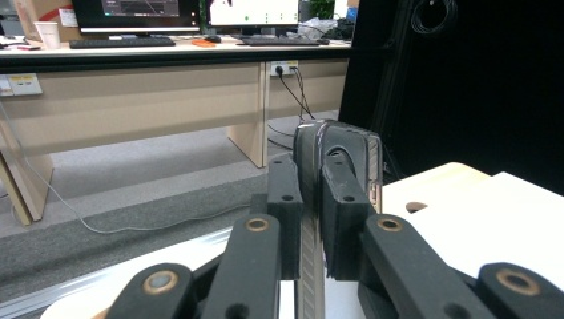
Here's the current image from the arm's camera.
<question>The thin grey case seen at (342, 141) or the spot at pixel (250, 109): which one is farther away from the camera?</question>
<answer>The spot at pixel (250, 109)</answer>
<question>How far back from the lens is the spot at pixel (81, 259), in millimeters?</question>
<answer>1175 mm</answer>
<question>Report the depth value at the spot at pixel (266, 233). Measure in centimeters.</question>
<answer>6.8 cm</answer>
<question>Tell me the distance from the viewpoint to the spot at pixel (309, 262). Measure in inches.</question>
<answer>3.9 in</answer>
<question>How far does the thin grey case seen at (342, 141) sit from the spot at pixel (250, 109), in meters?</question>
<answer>1.574 m</answer>
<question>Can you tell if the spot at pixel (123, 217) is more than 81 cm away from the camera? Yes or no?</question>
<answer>Yes</answer>
